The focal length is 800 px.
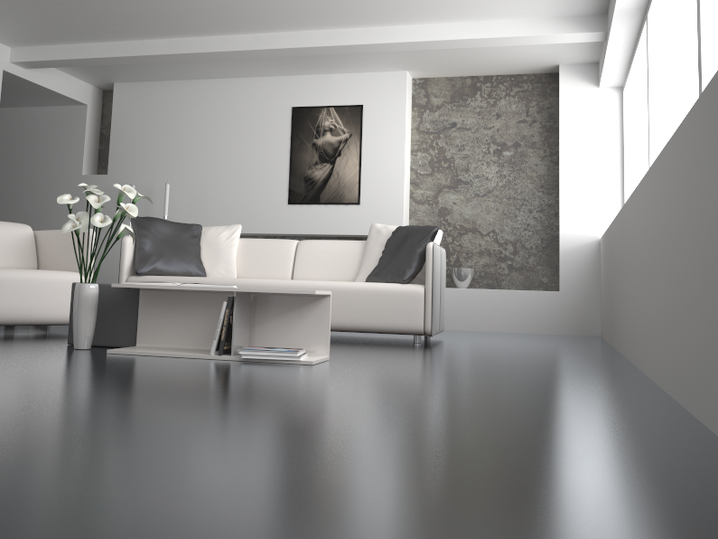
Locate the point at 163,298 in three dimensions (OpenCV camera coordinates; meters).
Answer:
(-0.95, 0.14, 3.89)

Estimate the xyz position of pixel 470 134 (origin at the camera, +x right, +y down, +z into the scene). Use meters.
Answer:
(1.10, -1.34, 7.83)

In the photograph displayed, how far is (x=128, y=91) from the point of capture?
27.7 feet

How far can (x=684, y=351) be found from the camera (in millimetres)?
2483

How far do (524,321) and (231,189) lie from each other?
10.4 ft

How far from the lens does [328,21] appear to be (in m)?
6.32

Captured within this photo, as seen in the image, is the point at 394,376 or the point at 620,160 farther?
the point at 620,160

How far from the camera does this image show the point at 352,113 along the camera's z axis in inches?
308

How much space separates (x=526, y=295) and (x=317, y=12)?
318cm

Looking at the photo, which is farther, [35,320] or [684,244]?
[35,320]

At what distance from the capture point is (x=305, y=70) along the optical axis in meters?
7.81

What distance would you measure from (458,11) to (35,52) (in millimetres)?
3984

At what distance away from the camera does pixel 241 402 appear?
7.34 ft

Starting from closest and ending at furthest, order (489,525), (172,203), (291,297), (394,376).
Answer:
(489,525), (394,376), (291,297), (172,203)

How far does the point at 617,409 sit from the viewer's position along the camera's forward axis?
241 centimetres

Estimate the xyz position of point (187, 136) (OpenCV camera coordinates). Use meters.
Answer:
(-1.81, -1.40, 8.26)

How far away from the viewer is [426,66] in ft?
24.7

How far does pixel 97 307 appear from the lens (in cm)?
401

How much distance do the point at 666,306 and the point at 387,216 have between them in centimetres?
494

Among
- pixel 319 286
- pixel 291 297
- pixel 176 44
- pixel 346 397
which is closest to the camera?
pixel 346 397

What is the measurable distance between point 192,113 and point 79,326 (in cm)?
488

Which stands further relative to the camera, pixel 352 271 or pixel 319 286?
pixel 352 271

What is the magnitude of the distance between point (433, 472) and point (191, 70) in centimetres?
709
